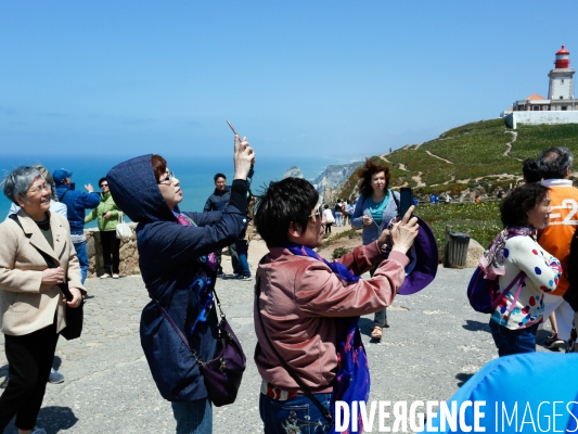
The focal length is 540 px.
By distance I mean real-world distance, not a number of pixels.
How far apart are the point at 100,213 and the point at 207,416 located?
7946 millimetres

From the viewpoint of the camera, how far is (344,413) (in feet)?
7.83

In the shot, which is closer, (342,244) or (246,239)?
(246,239)

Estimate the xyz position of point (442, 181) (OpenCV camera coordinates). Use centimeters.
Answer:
(1400, -320, 4931)

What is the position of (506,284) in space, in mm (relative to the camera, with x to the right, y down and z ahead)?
(1575, 490, 3916)

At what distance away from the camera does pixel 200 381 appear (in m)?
2.75

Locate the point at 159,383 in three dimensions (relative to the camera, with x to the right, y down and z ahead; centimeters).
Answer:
(-66, 85, 277)

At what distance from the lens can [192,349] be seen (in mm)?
2764

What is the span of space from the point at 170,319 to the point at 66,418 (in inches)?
92.4

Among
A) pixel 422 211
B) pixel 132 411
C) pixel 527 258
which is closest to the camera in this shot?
pixel 527 258

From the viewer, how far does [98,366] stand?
5.62 meters

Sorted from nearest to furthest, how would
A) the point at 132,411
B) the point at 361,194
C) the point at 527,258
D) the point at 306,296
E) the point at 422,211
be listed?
1. the point at 306,296
2. the point at 527,258
3. the point at 132,411
4. the point at 361,194
5. the point at 422,211

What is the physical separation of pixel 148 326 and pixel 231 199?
79cm

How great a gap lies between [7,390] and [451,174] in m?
52.5

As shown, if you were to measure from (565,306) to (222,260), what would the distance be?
1019 cm

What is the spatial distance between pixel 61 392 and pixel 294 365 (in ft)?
11.2

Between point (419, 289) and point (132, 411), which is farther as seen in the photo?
point (132, 411)

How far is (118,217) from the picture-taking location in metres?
10.1

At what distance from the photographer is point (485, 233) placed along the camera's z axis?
51.0ft

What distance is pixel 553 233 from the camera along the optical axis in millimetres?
4668

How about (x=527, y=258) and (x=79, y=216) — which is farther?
(x=79, y=216)

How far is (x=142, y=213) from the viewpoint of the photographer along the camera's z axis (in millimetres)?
2738

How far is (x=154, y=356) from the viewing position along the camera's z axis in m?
2.78
